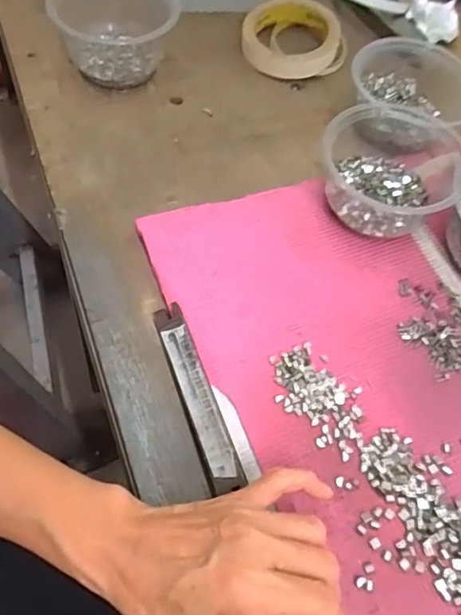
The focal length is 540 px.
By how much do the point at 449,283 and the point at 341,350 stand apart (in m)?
0.116

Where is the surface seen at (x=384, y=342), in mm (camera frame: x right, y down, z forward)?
(116, 26, 414)

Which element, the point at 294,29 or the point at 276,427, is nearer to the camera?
the point at 276,427

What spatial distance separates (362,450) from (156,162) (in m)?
0.290

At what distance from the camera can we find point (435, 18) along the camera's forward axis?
58.8cm

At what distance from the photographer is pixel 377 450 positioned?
37.2cm

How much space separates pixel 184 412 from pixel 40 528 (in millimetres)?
123

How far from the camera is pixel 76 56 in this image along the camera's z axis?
51.2cm

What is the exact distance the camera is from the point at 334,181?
1.491ft

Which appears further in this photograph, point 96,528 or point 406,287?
point 406,287

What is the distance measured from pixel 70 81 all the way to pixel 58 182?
0.407ft

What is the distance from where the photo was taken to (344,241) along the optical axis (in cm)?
45.2

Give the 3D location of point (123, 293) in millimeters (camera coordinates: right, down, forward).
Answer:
(-82, -11, 412)

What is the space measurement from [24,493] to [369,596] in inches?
8.31

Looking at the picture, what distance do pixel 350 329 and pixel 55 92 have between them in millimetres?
345

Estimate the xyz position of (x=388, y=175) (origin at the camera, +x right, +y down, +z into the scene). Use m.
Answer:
(0.134, -0.112, 0.463)

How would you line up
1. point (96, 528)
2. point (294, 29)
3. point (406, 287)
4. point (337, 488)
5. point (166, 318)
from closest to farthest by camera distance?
1. point (96, 528)
2. point (337, 488)
3. point (166, 318)
4. point (406, 287)
5. point (294, 29)

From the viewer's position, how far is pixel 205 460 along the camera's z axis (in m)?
0.347

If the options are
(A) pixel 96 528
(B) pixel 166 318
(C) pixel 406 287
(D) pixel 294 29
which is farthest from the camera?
(D) pixel 294 29

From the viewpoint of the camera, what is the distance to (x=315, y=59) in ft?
1.747

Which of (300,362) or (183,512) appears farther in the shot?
(300,362)

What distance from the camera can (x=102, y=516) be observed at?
301 millimetres

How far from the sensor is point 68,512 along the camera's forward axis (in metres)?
0.296
